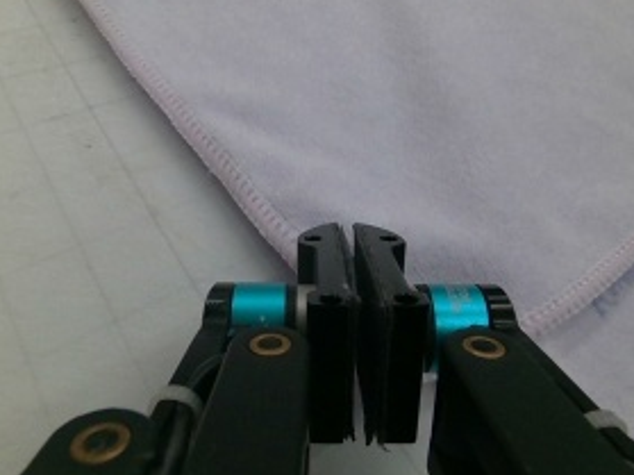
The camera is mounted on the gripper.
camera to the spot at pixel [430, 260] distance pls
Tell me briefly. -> The estimated depth of the spot at pixel [430, 260] from the camera is 0.125 m.
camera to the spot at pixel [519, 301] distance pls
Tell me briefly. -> The estimated depth of the spot at pixel [519, 301] from the camera is 0.129 m.
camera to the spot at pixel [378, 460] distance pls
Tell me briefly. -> The estimated depth of the spot at pixel [378, 460] from the camera is 0.104 m.
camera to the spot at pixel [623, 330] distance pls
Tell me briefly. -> The estimated depth of the spot at pixel [623, 330] from the camera is 0.135 m.
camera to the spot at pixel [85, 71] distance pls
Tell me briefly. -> The estimated depth of the spot at pixel [85, 71] from the camera is 0.160 m.
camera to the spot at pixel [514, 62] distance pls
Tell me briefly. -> The estimated depth of the spot at pixel [514, 62] from the camera is 0.205 m.
